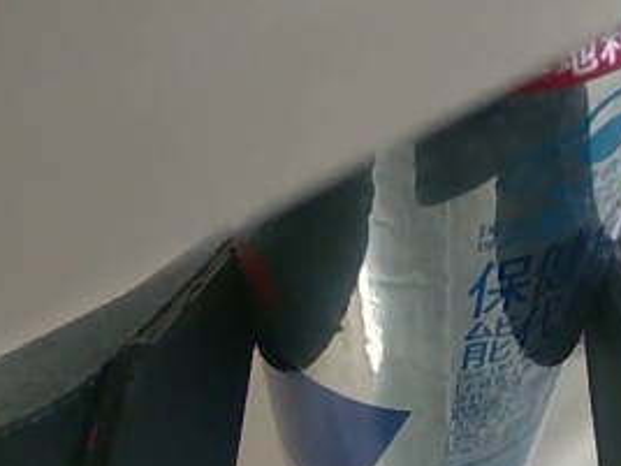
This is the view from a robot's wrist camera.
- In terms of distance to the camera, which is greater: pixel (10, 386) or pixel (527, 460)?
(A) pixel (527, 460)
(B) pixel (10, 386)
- (A) pixel (527, 460)
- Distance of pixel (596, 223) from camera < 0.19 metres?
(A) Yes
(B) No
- (A) Yes
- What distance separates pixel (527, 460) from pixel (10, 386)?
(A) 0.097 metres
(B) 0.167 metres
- (A) 0.097 metres
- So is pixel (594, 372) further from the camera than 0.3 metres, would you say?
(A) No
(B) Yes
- (A) No
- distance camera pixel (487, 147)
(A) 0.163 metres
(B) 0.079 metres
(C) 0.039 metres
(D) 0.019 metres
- (B) 0.079 metres
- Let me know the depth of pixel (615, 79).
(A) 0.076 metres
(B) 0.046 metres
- (A) 0.076 metres
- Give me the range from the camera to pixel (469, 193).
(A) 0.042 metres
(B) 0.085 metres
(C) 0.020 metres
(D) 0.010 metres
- (B) 0.085 metres
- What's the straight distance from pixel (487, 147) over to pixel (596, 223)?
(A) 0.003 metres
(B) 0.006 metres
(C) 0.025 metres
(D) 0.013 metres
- (C) 0.025 metres
